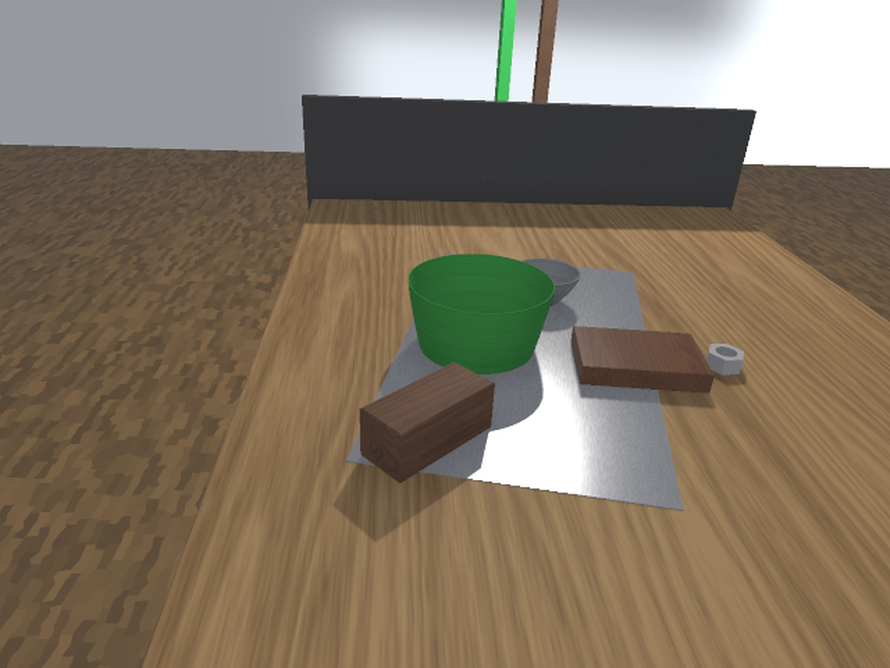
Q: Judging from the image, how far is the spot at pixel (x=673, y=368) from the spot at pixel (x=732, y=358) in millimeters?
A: 89 millimeters
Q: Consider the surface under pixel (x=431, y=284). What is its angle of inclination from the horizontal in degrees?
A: 80 degrees
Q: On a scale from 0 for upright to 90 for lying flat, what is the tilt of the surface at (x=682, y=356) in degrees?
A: 90 degrees
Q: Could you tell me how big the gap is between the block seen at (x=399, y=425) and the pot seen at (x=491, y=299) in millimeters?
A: 56 millimeters
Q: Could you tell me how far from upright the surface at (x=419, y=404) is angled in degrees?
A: 90 degrees
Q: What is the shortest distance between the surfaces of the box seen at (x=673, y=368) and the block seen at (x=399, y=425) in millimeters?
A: 137 millimeters
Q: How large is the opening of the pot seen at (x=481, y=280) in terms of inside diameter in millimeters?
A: 170 millimeters
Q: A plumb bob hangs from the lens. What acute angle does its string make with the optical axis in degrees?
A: 62 degrees
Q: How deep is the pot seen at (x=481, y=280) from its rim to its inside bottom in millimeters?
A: 80 millimeters
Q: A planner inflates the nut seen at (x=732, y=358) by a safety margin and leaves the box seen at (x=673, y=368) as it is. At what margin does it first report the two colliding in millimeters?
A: 12 millimeters
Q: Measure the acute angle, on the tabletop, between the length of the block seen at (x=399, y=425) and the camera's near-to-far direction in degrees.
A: 43 degrees
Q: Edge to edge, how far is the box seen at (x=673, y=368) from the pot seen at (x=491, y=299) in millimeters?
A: 41 millimeters
